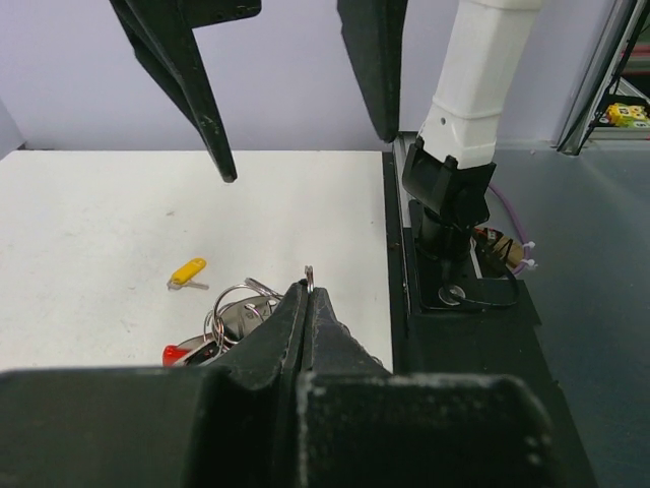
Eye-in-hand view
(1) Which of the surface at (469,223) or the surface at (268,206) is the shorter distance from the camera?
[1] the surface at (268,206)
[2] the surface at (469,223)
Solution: [2]
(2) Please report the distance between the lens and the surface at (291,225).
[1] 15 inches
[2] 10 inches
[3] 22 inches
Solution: [3]
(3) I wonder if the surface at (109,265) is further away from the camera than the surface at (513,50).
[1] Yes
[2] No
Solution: [1]
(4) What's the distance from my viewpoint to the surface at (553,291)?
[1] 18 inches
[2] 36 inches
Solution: [1]
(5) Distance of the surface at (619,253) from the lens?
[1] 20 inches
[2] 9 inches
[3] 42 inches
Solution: [1]
